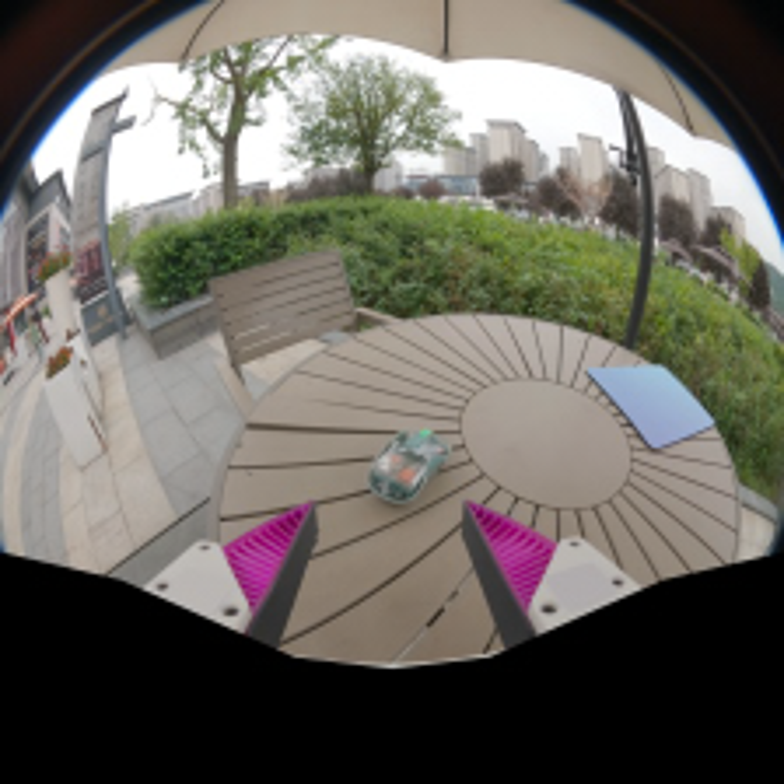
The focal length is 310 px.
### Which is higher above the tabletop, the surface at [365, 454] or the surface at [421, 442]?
The surface at [421, 442]

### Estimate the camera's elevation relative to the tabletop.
24.6 centimetres

